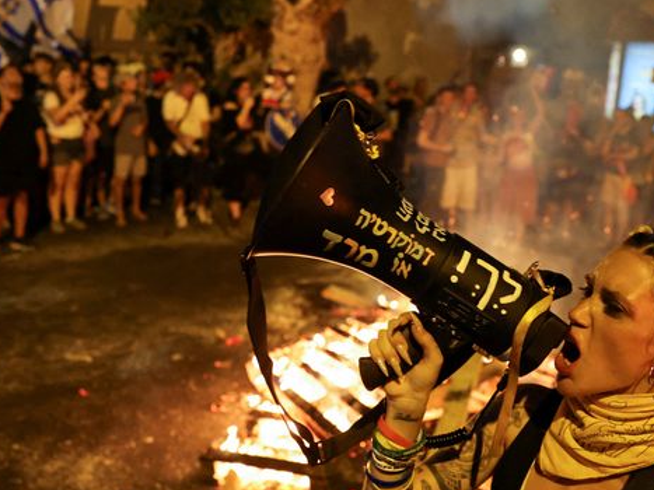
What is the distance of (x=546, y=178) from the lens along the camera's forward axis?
12269 millimetres

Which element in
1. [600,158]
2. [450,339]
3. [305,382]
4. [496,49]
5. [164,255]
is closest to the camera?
[450,339]

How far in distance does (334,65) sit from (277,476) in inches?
527

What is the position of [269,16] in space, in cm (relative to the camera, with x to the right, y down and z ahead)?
(-107, -431, 1493)

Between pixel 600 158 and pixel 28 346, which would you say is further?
pixel 600 158

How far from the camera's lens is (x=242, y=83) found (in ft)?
34.8

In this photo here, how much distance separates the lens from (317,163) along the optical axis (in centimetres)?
174

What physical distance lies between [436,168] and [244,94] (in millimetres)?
2817

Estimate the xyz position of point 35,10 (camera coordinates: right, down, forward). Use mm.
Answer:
(-3763, -3043, 10503)

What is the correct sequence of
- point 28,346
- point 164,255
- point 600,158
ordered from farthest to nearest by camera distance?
1. point 600,158
2. point 164,255
3. point 28,346

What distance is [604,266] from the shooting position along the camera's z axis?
189 centimetres

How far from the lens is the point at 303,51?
1290 centimetres

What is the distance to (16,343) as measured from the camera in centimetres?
652

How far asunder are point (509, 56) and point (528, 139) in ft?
23.3

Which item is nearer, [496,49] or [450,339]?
[450,339]

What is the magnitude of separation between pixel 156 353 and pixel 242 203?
4.69 meters

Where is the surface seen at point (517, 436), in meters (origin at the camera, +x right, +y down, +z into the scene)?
(0.52, 0.52, 2.12)

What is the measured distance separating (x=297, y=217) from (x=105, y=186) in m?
10.6

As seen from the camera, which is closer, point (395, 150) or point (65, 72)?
point (65, 72)

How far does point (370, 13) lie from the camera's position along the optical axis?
662 inches

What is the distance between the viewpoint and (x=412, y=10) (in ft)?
55.3

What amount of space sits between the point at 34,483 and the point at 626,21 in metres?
17.6

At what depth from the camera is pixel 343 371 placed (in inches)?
211
